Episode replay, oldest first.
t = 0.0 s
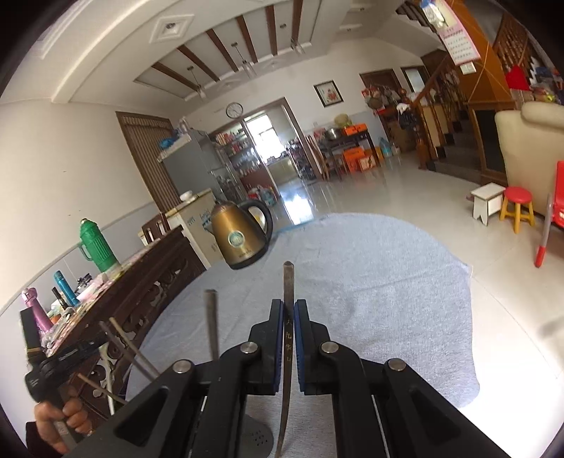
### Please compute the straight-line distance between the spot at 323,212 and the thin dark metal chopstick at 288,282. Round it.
262 centimeters

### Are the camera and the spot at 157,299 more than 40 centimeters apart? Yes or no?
yes

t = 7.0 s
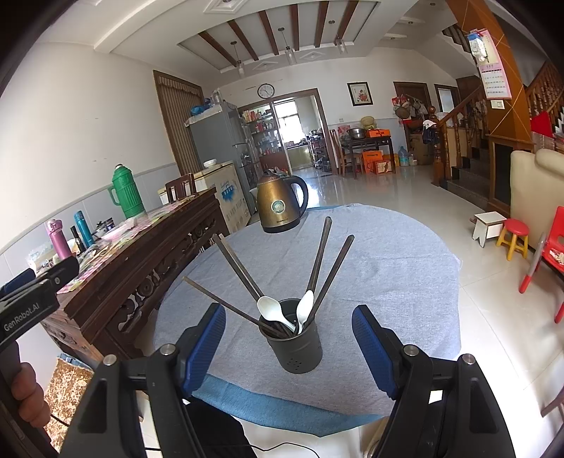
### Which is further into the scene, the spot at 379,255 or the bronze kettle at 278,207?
the bronze kettle at 278,207

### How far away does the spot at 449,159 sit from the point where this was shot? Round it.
228 centimeters

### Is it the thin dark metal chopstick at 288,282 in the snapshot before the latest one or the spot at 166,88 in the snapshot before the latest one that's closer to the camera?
the thin dark metal chopstick at 288,282 in the snapshot before the latest one

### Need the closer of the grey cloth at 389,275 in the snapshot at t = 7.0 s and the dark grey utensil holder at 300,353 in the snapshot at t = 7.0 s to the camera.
the dark grey utensil holder

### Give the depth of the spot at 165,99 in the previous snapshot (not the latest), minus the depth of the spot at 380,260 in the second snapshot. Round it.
211 centimeters

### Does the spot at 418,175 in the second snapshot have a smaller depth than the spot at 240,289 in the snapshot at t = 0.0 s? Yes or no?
no

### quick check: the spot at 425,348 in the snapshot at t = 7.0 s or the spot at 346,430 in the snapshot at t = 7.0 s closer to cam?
the spot at 346,430 in the snapshot at t = 7.0 s

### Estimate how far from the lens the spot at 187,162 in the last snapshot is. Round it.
265 centimeters

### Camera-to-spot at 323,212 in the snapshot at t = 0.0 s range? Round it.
267 centimeters

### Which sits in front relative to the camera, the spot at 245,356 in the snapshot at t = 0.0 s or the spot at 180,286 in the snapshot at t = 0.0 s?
the spot at 245,356 in the snapshot at t = 0.0 s

